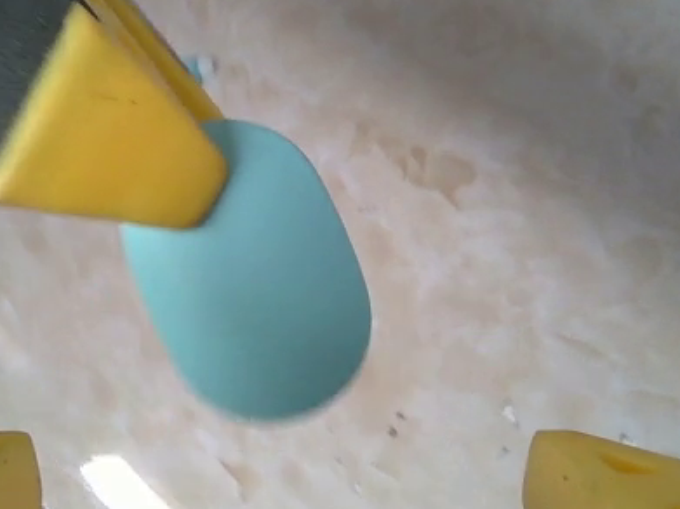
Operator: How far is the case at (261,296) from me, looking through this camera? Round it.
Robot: 13 cm
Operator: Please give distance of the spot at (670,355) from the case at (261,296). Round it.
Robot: 26 cm
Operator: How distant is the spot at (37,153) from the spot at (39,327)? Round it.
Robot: 34 cm
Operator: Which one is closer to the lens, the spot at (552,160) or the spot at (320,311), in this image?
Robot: the spot at (320,311)
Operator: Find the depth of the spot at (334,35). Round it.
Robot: 42 cm
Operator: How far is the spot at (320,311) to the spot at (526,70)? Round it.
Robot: 30 cm
